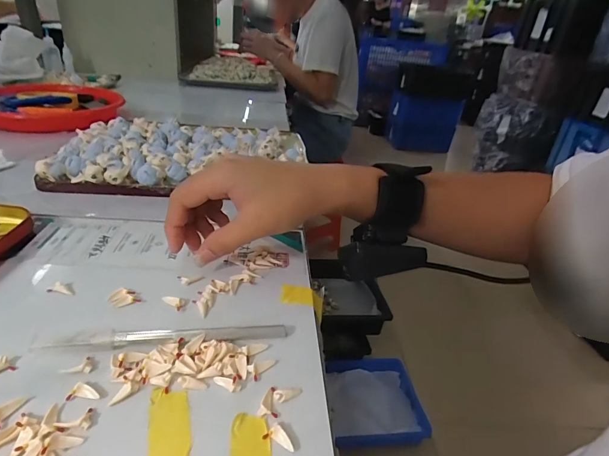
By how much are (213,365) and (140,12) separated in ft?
3.481

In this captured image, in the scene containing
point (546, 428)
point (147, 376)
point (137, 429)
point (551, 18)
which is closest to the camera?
point (137, 429)

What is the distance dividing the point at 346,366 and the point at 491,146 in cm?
137.8

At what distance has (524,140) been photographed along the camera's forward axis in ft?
5.530

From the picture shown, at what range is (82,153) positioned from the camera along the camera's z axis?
0.427m

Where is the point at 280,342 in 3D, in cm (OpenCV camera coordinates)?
(-1.6, 7.5, 24.0)

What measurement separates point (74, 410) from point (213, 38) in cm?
162.6

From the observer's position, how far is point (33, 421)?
0.573 feet

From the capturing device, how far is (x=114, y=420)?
185 millimetres

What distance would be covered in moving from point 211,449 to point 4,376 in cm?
12.3

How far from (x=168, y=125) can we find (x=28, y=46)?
35.7 centimetres

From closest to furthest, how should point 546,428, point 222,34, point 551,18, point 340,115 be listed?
1. point 546,428
2. point 340,115
3. point 551,18
4. point 222,34

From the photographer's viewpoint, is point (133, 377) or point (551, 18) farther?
point (551, 18)

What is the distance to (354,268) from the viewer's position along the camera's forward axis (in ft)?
0.987

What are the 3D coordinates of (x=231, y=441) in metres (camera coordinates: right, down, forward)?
(-0.036, 0.106, 0.181)

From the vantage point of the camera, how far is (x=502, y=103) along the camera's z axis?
184.1cm

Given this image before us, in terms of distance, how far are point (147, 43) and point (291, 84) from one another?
48.5cm

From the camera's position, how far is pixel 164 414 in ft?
0.624

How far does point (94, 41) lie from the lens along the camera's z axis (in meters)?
1.101

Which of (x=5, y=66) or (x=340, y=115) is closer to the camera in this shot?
(x=5, y=66)

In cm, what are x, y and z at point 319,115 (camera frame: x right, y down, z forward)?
(5.1, -40.4, 132.0)

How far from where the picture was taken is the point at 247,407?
0.197 m

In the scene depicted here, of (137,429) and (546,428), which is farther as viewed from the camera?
(546,428)
